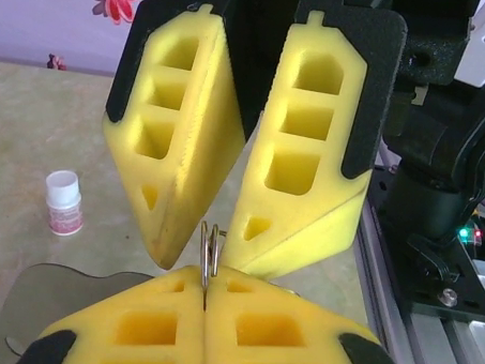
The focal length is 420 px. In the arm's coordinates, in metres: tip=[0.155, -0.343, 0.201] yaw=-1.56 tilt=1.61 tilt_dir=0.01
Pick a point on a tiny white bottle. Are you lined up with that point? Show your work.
Tiny white bottle: pixel (62, 202)
Spot straight below the gripper: (205, 261)
Gap right in the picture ≈ -0.111 m
Gap up in the picture ≈ 0.207 m
Picture right, in the arm's axes = (cos(yaw), sin(yaw)) = (cos(-1.56), sin(-1.56)) = (0.011, -1.000)
Picture up, in the arm's axes = (-sin(yaw), cos(yaw)) = (1.000, 0.011)
Move = gap right × picture right + gap up × picture up = -0.111 × (0.011, -1.000) + 0.207 × (1.000, 0.011) = (0.206, 0.113) m
Goal = tip + move = (0.155, -0.343) + (0.206, 0.113) = (0.361, -0.230) m
Length of the move = √(0.206² + 0.113²) = 0.235 m
Lined up (within 0.02 m)? 0.235 ≥ 0.02, so no
